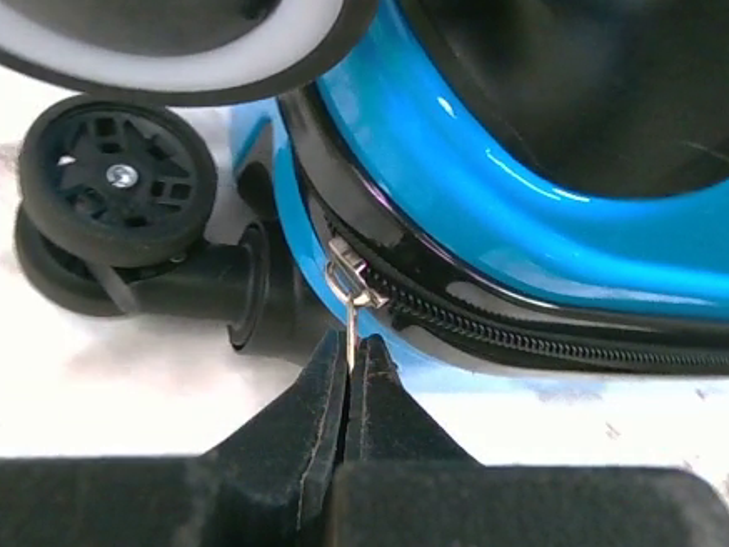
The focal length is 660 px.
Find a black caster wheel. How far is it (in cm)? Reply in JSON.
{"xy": [117, 175], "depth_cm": 17.2}
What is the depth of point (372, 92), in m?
0.114
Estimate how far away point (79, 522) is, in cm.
3.2
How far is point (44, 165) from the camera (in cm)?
16.3
